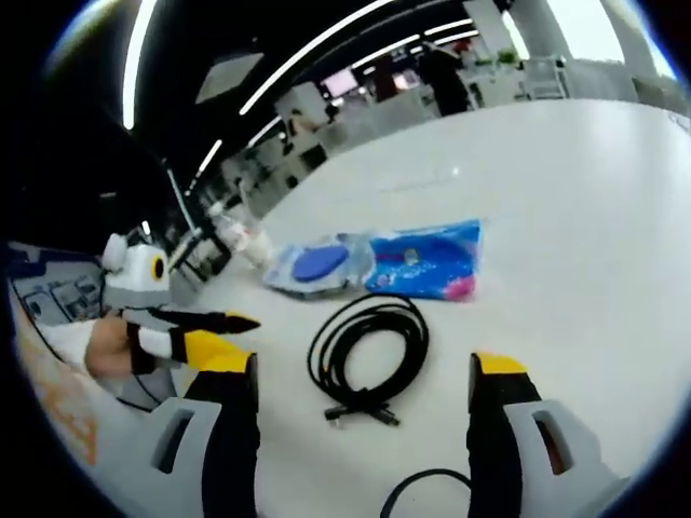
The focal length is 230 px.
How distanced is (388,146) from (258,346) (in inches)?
29.38

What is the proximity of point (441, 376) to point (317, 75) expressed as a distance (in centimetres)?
445.6

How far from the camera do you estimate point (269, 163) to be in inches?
161.14

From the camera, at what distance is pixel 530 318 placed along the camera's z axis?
0.14 meters

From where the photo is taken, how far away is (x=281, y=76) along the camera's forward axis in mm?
3117

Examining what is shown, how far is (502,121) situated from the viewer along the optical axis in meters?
0.48

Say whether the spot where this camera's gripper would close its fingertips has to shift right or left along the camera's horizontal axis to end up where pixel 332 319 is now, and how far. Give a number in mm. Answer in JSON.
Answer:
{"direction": "left", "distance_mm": 40}

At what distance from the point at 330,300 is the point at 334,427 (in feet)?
0.53

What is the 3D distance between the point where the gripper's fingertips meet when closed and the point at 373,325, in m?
0.09

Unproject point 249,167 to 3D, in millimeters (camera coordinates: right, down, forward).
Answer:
(-2210, -1760, 4089)

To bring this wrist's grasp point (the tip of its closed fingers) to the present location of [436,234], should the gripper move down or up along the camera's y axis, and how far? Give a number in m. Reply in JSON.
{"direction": "up", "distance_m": 0.076}

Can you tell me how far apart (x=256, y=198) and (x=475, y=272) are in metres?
4.81

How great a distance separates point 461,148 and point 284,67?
431.8 cm

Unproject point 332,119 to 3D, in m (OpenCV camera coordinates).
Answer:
(-0.347, -1.816, 2.699)

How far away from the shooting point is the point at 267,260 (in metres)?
0.40

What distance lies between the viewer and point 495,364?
0.08 m

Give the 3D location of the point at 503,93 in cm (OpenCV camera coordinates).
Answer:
(177.1, -194.6, 182.8)

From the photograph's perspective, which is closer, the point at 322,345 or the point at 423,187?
the point at 322,345

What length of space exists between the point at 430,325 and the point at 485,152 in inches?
15.05

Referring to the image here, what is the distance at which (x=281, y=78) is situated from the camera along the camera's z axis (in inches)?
123.67

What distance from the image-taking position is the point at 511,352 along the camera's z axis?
5.27 inches

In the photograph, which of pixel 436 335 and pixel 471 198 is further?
pixel 471 198

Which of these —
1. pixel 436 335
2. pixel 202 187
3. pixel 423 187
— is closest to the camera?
pixel 436 335

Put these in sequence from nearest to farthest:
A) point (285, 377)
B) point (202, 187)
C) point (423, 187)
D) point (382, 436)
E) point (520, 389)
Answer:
point (520, 389) → point (382, 436) → point (285, 377) → point (423, 187) → point (202, 187)

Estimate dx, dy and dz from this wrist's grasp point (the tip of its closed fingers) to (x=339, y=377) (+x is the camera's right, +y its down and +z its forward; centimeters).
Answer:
(-2.7, 5.5, 5.4)

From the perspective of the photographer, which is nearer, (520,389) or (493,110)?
(520,389)

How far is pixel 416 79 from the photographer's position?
2425mm
